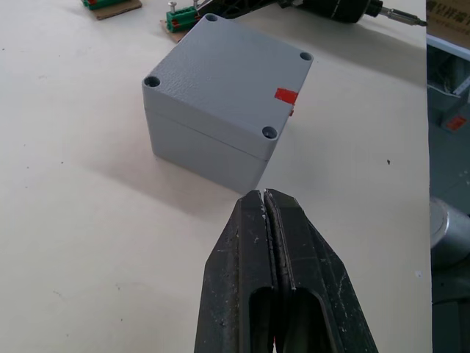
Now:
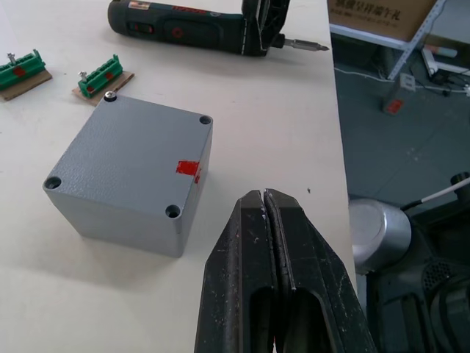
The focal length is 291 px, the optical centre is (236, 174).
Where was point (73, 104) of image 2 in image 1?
[156, 35]
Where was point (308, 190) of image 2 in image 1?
[388, 162]
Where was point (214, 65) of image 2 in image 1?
[300, 23]
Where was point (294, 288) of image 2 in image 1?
on the gripper
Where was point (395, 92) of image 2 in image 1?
[459, 108]
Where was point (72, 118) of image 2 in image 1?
[157, 47]
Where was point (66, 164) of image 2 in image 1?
[166, 67]
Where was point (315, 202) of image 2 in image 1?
[393, 175]
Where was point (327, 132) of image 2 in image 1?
[413, 109]
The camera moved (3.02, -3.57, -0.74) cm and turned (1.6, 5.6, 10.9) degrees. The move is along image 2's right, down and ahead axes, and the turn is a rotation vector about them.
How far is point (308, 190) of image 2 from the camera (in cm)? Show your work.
Match in image 1: (388, 162)
Lens distortion: small
Without the rotation = (388, 162) rotated by (-1.6, -5.6, -10.9) degrees = (349, 146)
Disparity in y = 146 − 190 = -44 px
Pixels from centre = 146 − 174 = -28 px
Depth = (focal length × move down − pixels from centre × move ahead) / disparity = (291 × (-3.57) − (-28) × (-0.74)) / (-44) = (-1038.87 − 20.72) / (-44) = -1059.59 / (-44) = 24.1 cm
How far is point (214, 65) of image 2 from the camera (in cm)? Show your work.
Match in image 1: (300, 23)
Lens distortion: small
Without the rotation = (300, 23) rotated by (-1.6, -5.6, -10.9) degrees = (242, 28)
Disparity in y = 28 − 65 = -37 px
Pixels from centre = 28 − 174 = -146 px
Depth = (focal length × move down − pixels from centre × move ahead) / disparity = (291 × (-3.57) − (-146) × (-0.74)) / (-37) = (-1038.87 − 108.04) / (-37) = -1146.91 / (-37) = 31.0 cm
